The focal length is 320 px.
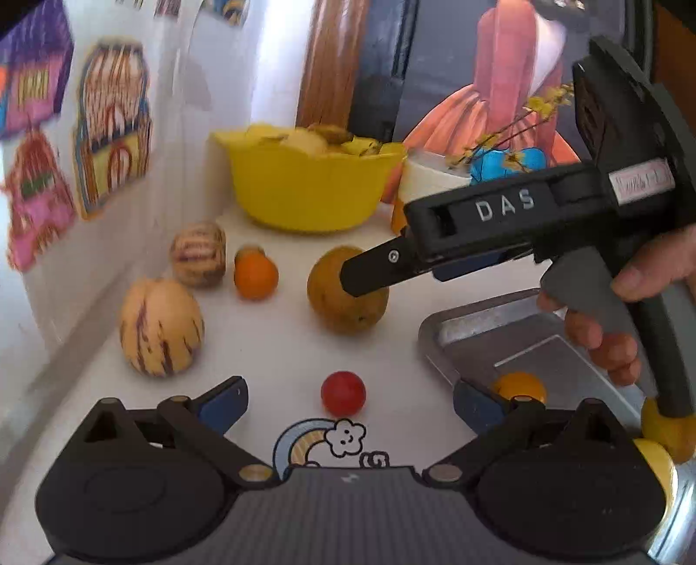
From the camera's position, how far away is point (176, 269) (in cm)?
21.1

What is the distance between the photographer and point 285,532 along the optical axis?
0.04 m

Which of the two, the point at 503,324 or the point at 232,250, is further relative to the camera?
the point at 232,250

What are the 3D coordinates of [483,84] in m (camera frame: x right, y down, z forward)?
(0.293, -0.478, 0.547)

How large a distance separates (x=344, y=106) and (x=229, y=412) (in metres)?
0.43

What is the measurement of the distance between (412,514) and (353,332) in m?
0.16

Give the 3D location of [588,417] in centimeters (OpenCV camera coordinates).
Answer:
(6.8, 3.4, 7.0)

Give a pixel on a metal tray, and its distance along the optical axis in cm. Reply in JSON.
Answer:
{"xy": [522, 343], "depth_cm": 23.8}

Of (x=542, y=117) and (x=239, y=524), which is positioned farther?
(x=542, y=117)

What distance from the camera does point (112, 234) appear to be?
155 millimetres

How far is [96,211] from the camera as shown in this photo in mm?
133

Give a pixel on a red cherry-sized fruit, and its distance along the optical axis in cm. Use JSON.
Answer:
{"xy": [344, 391], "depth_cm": 15.5}

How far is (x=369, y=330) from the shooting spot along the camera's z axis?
226 mm

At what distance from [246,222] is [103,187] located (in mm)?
210

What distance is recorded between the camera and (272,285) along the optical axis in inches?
9.03

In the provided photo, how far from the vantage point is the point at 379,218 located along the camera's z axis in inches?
16.33

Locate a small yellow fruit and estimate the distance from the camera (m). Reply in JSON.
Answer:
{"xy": [520, 385], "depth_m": 0.161}

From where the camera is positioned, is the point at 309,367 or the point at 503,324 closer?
the point at 309,367

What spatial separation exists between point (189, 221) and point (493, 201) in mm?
273

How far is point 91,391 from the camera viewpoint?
126 millimetres
